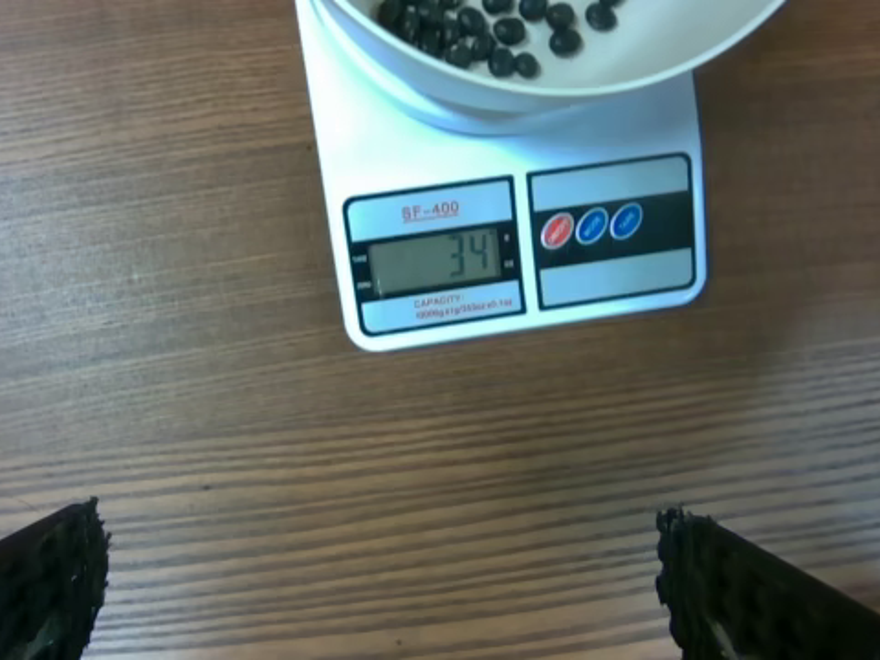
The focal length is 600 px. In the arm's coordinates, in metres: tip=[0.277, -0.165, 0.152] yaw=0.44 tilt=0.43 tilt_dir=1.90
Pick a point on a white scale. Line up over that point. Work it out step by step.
White scale: at (527, 230)
Going straight down, the gripper lands at: (373, 397)
Offset right in the picture ≈ 0.061 m
Offset up in the picture ≈ 0.070 m
Picture right, in the arm's axes = (cos(yaw), sin(yaw)) = (cos(0.44), sin(0.44)) = (0.905, 0.426)
Picture up, in the arm's axes = (-sin(yaw), cos(yaw)) = (-0.426, 0.905)
Move = offset right × picture right + offset up × picture up = 0.061 × (0.905, 0.426) + 0.070 × (-0.426, 0.905) = (0.025, 0.089) m
New position = tip + move = (0.277, -0.165) + (0.025, 0.089) = (0.302, -0.076) m
Distance to move = √(0.025² + 0.089²) = 0.092 m
Already lined up (within 0.02 m)? 0.092 ≥ 0.02, so no
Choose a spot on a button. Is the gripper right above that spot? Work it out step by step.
Button: at (627, 217)
Going straight down, the gripper lands at: (373, 397)
Offset right in the picture ≈ 0.101 m
Offset up in the picture ≈ 0.076 m
Picture right, in the arm's axes = (cos(yaw), sin(yaw)) = (cos(0.44), sin(0.44)) = (0.905, 0.426)
Picture up, in the arm's axes = (-sin(yaw), cos(yaw)) = (-0.426, 0.905)
Move = offset right × picture right + offset up × picture up = 0.101 × (0.905, 0.426) + 0.076 × (-0.426, 0.905) = (0.059, 0.112) m
New position = tip + move = (0.277, -0.165) + (0.059, 0.112) = (0.336, -0.053) m
Distance to move = √(0.059² + 0.112²) = 0.127 m
Lined up (within 0.02 m)? 0.127 ≥ 0.02, so no
